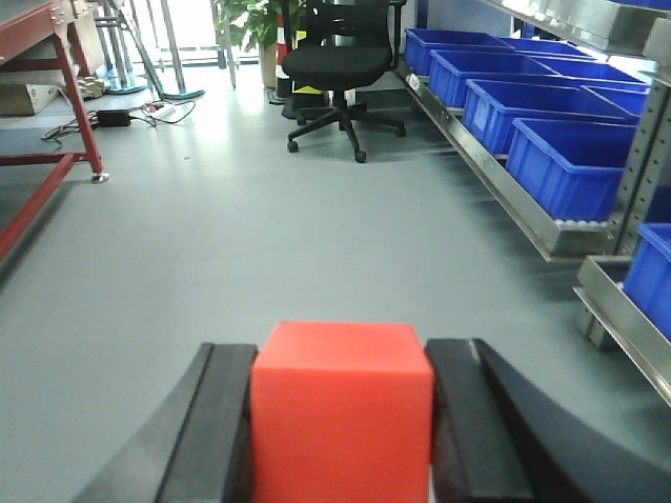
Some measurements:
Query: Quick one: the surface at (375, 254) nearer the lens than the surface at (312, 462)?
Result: no
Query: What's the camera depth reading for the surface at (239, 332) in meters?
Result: The camera sees the surface at (239, 332) at a depth of 1.61 metres.
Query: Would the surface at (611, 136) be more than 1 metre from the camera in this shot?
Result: yes
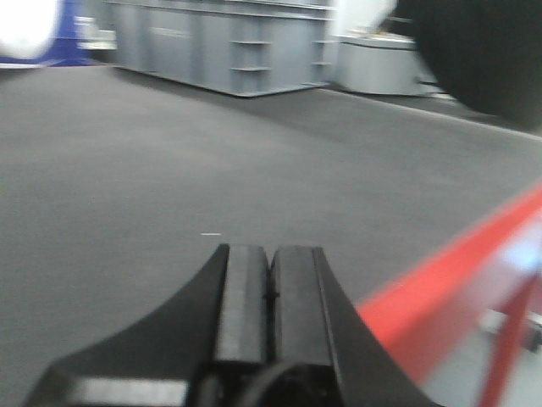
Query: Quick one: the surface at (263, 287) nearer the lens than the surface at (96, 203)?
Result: yes
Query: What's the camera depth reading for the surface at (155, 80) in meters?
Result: The camera sees the surface at (155, 80) at a depth of 1.22 metres.
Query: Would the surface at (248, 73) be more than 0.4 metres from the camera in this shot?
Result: yes
